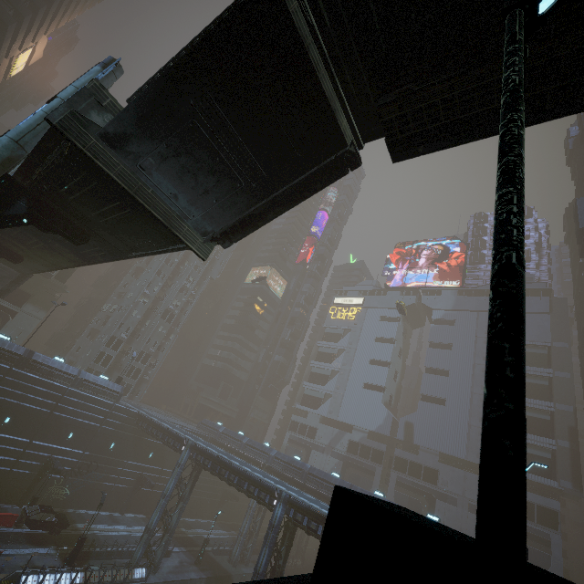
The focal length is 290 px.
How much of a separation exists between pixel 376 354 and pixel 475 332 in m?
21.6

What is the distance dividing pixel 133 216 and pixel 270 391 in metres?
74.1

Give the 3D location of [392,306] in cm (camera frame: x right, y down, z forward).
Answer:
(2639, 370, 7644)

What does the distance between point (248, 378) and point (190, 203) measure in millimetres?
73104

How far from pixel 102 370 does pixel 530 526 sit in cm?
7102

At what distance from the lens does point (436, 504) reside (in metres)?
49.8

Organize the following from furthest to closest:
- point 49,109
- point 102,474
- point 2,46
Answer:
1. point 2,46
2. point 102,474
3. point 49,109

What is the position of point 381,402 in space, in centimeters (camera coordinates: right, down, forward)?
(1982, 2444, 6438)

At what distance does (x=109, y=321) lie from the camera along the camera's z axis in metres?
53.9

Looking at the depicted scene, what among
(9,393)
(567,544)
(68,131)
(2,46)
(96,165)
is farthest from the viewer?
(567,544)

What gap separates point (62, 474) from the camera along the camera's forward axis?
34.1 meters

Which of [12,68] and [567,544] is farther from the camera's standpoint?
[567,544]

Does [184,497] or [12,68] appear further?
[12,68]

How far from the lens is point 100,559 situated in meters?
27.9

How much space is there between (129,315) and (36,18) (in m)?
48.3

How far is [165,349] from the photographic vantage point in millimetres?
60344

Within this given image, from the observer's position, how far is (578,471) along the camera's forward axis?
4556 centimetres

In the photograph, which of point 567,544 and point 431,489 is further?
point 567,544

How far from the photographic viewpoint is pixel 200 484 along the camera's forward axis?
160ft

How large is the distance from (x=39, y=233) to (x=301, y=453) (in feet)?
218

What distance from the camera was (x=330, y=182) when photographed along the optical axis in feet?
32.7

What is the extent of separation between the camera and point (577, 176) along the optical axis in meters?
57.7

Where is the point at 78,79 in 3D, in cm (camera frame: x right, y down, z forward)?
(-913, -905, 1246)
